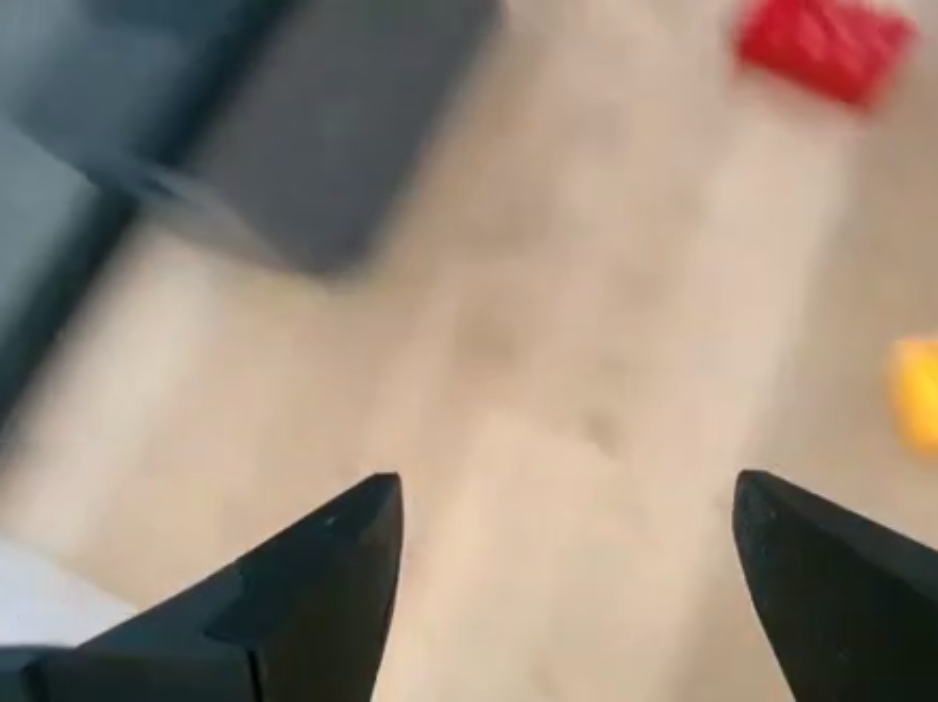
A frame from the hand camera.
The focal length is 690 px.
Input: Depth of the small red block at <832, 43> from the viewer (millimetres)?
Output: around 270 millimetres
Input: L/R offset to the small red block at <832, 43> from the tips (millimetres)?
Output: 120 millimetres to the right
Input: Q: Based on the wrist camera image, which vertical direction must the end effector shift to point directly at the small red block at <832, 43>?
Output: up
